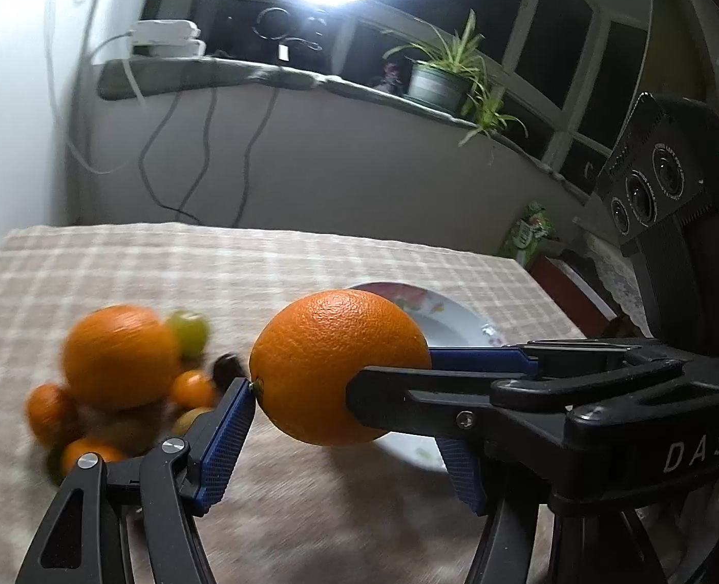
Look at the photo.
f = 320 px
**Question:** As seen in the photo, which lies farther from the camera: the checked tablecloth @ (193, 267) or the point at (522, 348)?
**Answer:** It's the checked tablecloth @ (193, 267).

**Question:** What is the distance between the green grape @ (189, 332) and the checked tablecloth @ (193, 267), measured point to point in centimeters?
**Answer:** Somewhere around 10.6cm.

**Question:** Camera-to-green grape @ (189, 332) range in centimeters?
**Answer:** Approximately 18.3cm.

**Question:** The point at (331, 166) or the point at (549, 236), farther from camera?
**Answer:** My answer is the point at (549, 236).

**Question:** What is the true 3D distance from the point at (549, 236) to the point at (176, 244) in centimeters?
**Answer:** Around 98.8cm, point to point.

